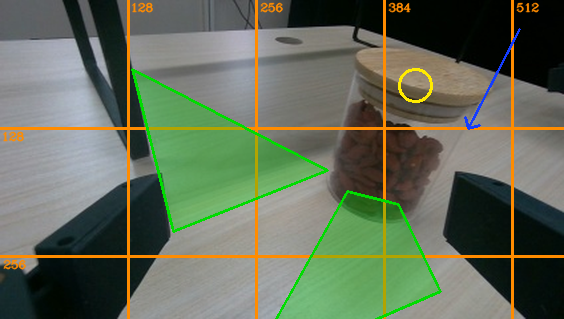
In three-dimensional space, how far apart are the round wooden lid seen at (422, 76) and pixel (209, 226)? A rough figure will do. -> Best guess: 161 millimeters.
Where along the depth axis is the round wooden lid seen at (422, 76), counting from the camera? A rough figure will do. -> It's roughly 168 millimeters from the lens.
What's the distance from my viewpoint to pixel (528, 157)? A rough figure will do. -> I'd say 319 millimeters.
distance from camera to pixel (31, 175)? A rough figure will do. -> Maybe 209 millimeters.
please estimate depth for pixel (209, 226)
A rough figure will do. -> Around 190 millimeters.
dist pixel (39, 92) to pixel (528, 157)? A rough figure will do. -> I get 541 millimeters.
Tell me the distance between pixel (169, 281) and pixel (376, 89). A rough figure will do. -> Straight line: 160 millimeters.
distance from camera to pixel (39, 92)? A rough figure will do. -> Looks like 308 millimeters.
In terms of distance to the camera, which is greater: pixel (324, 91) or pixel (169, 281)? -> That would be pixel (324, 91).
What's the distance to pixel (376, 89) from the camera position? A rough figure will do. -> Roughly 171 millimeters from the viewpoint.
